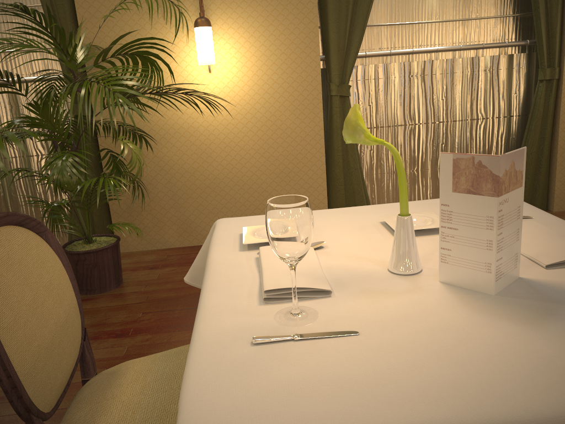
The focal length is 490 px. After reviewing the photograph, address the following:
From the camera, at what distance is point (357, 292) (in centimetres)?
101

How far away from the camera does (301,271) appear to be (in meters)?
1.10

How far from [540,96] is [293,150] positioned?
76.8 inches

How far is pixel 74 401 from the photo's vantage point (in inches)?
46.7

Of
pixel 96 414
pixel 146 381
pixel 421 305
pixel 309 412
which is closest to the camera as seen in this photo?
pixel 309 412

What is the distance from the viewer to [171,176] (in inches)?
144

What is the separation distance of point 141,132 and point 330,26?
1530 mm

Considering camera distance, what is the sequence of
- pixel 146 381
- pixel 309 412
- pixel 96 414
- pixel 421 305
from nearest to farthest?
pixel 309 412, pixel 421 305, pixel 96 414, pixel 146 381

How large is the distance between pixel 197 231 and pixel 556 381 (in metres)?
3.26

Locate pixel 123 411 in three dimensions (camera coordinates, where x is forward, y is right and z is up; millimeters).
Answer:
(1106, -360, -451)

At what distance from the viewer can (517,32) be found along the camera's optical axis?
381 cm

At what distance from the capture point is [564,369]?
2.33ft

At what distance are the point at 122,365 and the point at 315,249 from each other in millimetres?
617

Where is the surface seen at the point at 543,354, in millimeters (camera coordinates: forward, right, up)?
(749, 400, -218)

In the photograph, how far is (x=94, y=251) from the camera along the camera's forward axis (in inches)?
115

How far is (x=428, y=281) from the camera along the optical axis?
103 cm

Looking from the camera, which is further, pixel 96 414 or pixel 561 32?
pixel 561 32

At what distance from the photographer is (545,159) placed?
153 inches

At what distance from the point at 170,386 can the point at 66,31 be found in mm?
2998

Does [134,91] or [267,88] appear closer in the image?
[134,91]

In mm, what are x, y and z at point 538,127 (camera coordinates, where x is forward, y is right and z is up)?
(3808, 1994, 655)

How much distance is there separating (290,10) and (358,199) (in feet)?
4.84

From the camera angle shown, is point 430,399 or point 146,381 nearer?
point 430,399
